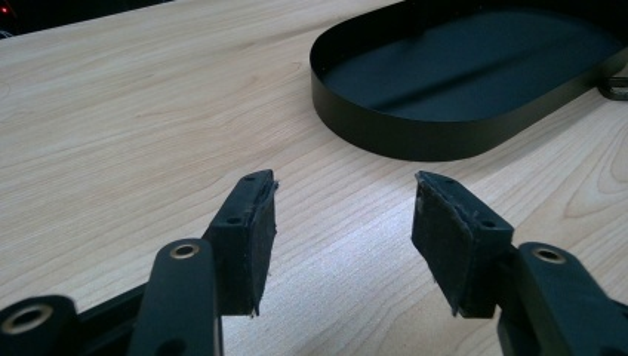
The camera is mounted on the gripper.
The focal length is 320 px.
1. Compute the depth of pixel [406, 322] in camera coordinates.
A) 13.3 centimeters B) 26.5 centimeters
A
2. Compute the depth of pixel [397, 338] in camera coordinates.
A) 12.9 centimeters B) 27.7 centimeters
A
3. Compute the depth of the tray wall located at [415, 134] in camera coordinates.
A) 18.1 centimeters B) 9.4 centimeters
A
